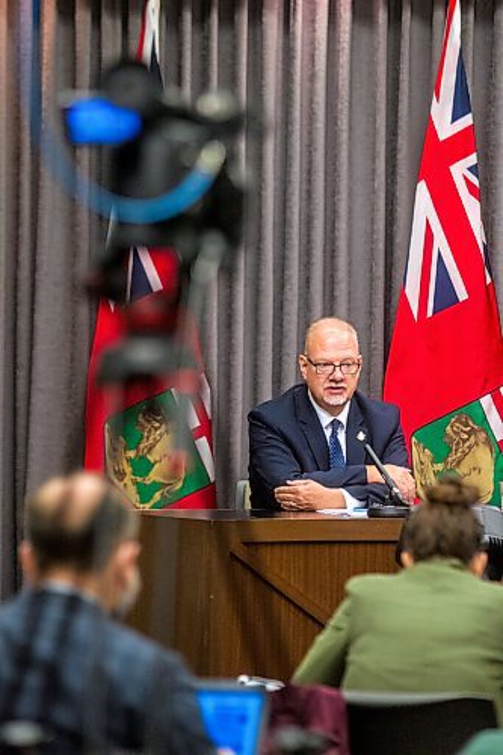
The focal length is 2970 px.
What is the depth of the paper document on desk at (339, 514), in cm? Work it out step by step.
Edge pixels: (319, 515), (367, 512)
True size parallel to the image plane ≈ 15.8 cm
Size in the image = √((367 − 319)² + (515 − 512)²) = 48 px
Depth = focal length × true size / size in the image = 2970 × 15.8 / 48 = 977.6 cm
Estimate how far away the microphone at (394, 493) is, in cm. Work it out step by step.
Edge pixels: (357, 434), (405, 514)
True size parallel to the image plane ≈ 30.5 cm
Size in the image = √((405 − 357)² + (514 − 434)²) = 93 px
Depth = focal length × true size / size in the image = 2970 × 30.5 / 93 = 974.0 cm
